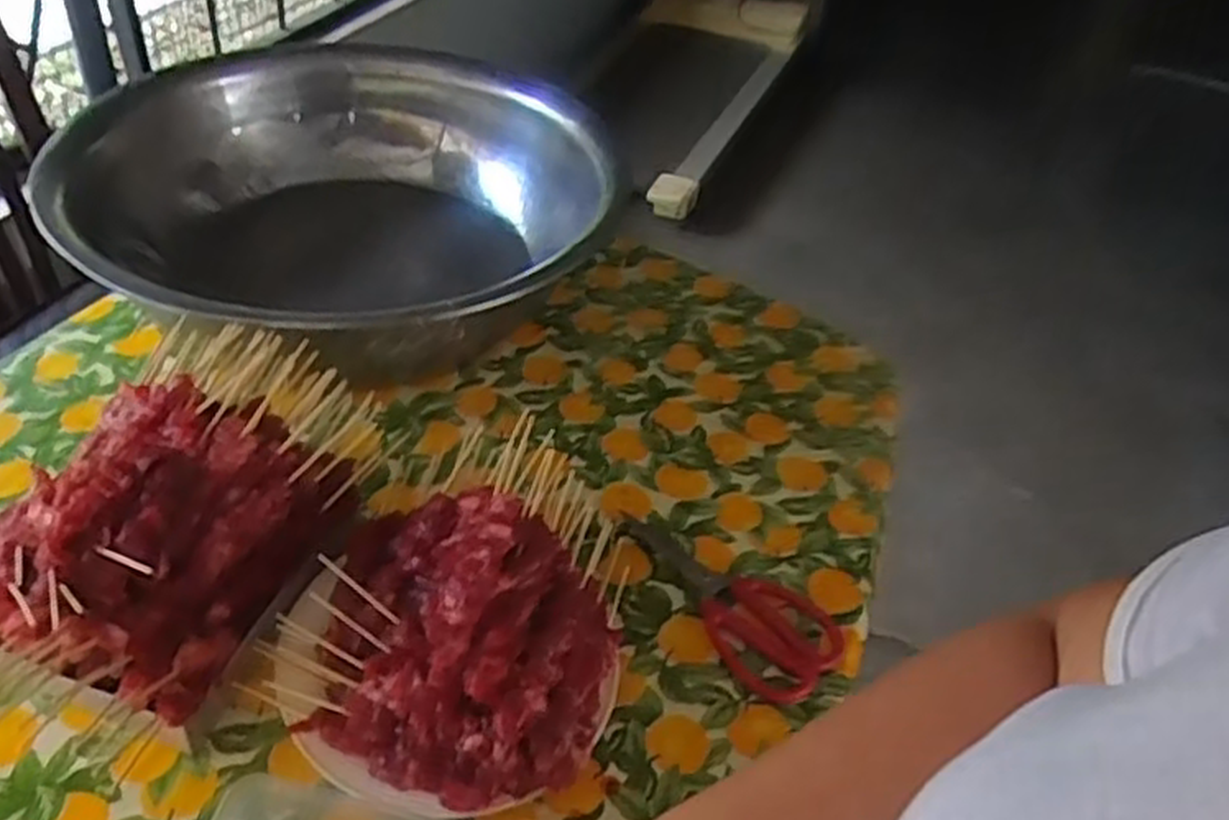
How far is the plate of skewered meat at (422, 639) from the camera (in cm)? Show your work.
Edges: (315, 767), (611, 522)
Actual size ~ 29.3 cm
Size in the image = sqrt((611 - 315)**2 + (767 - 522)**2) = 384 px
Focal length ~ 960 px
Distance = focal length * actual size / size in the image = 960 * 29.3 / 384 = 73.2 cm
